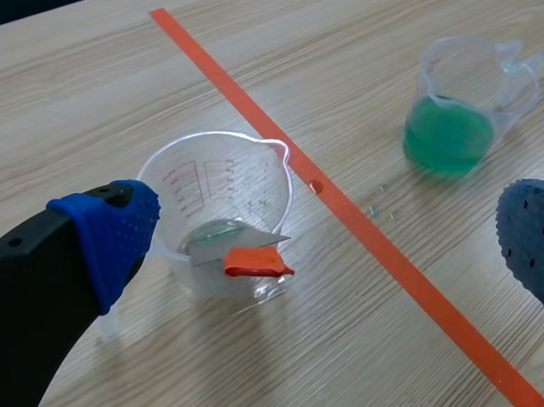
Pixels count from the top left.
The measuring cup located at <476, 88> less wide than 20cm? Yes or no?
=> Yes
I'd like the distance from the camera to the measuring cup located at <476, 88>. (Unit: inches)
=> It's 15.1in away.
